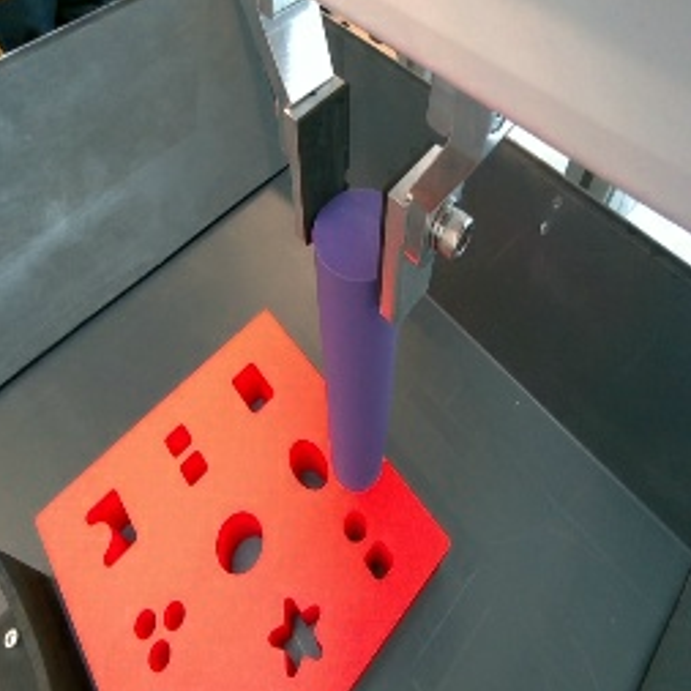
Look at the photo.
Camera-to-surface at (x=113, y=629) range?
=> 11.4 inches
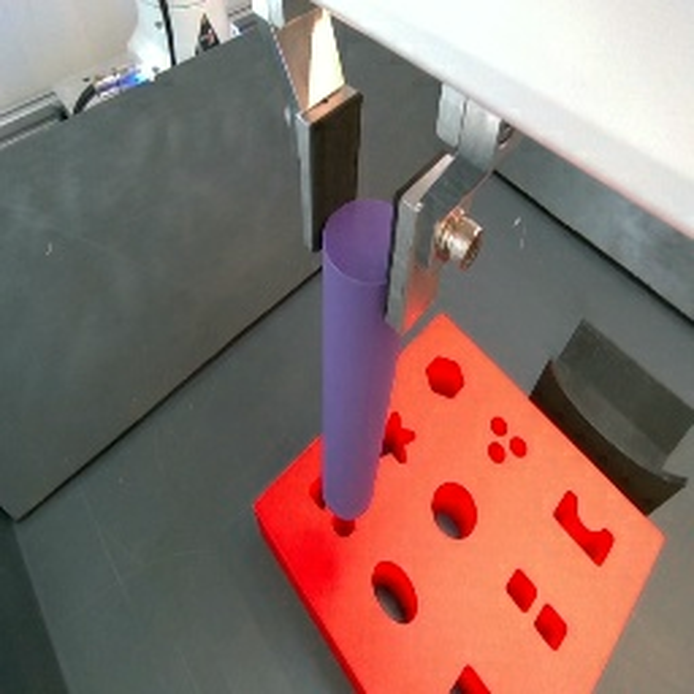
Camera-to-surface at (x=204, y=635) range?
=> 13.0 inches
